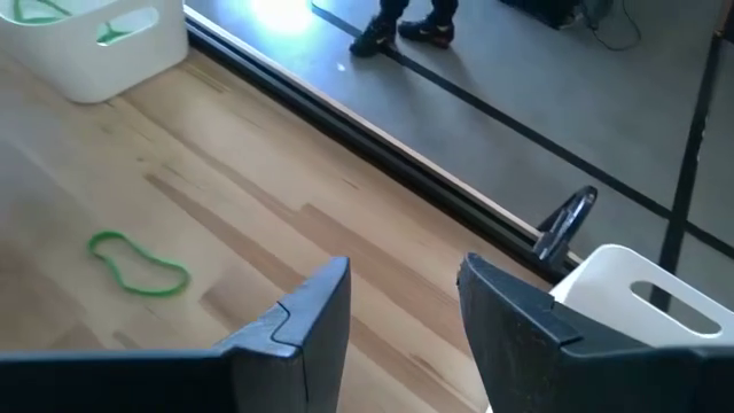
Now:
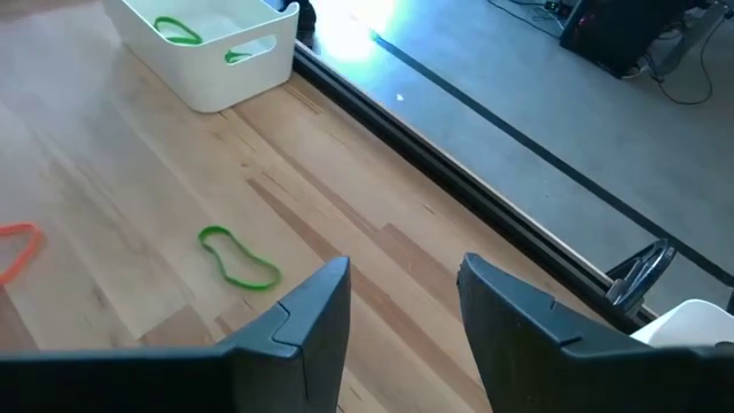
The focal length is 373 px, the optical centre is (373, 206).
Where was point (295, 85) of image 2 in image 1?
[195, 63]
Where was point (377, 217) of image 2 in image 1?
[294, 198]
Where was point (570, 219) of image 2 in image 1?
[520, 173]
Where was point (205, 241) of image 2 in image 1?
[96, 249]
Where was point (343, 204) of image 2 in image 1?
[256, 189]
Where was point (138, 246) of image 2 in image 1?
[11, 266]
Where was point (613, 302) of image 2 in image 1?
[539, 256]
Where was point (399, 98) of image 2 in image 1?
[341, 68]
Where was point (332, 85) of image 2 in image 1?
[234, 59]
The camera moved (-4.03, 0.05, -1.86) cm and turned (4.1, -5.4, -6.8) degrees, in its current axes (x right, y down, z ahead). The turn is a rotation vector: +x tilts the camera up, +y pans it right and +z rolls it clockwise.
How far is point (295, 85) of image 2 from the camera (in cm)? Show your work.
Same point in image 1: (195, 63)
Lens distortion: small
Corrected for the turn = (195, 63) rotated by (-4.1, 5.4, 6.8) degrees = (255, 81)
Shift in x = 255 - 295 = -40 px
Pixels from centre = 255 - 373 = -118 px
Depth = (focal length × move right - pixels from centre × move ahead) / shift = (373 × (-4.03) - (-118) × (-1.86)) / (-40) = (-1503.19 - 219.48) / (-40) = -1722.67 / (-40) = 43.1 cm
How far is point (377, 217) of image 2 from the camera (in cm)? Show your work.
Same point in image 1: (294, 198)
Lens distortion: small
Corrected for the turn = (294, 198) rotated by (-4.1, 5.4, 6.8) degrees = (330, 217)
Shift in x = 330 - 377 = -47 px
Pixels from centre = 330 - 373 = -43 px
Depth = (focal length × move right - pixels from centre × move ahead) / shift = (373 × (-4.03) - (-43) × (-1.86)) / (-47) = (-1503.19 - 79.98) / (-47) = -1583.17 / (-47) = 33.7 cm
